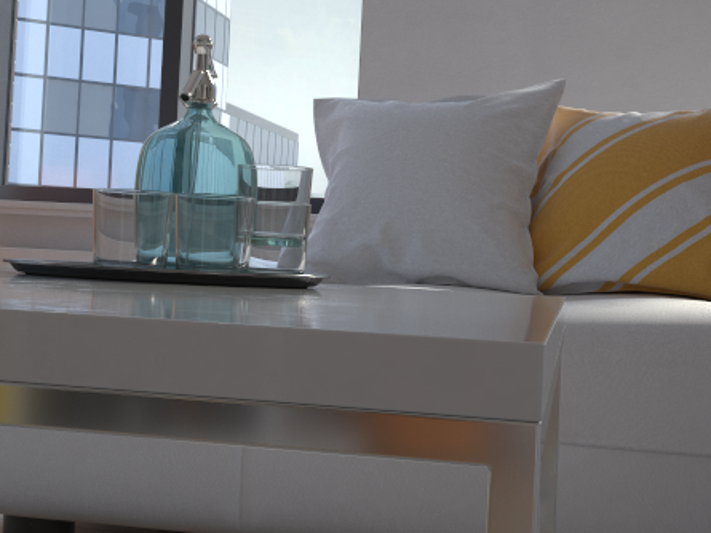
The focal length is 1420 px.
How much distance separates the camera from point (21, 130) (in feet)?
15.1

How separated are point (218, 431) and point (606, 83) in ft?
11.0

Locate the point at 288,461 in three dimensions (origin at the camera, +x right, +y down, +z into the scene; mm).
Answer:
(-100, 287, 2099)

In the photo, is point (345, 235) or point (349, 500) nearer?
point (349, 500)

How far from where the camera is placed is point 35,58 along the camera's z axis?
4.58 m

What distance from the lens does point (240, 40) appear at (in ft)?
14.7

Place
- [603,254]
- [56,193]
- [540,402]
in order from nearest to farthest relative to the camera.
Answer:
1. [540,402]
2. [603,254]
3. [56,193]

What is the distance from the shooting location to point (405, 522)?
2.08 m

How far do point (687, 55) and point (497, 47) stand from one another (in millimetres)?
496

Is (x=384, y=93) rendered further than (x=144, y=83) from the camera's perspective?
No

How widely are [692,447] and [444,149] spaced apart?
92 centimetres

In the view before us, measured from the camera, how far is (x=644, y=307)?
2.13 meters

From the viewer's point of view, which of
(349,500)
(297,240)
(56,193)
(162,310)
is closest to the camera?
(162,310)

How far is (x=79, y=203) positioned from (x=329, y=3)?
101 cm

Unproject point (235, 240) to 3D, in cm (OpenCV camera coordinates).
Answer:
(-11, -2, 132)

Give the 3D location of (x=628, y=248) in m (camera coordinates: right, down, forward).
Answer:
(0.49, -0.03, 2.59)

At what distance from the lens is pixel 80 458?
215 cm

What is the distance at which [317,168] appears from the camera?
175 inches

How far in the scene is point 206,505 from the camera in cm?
213

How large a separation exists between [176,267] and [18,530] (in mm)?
1095

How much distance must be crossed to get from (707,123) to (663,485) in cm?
92

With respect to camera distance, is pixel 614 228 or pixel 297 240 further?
pixel 614 228

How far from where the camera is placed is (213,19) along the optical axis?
4.49 metres
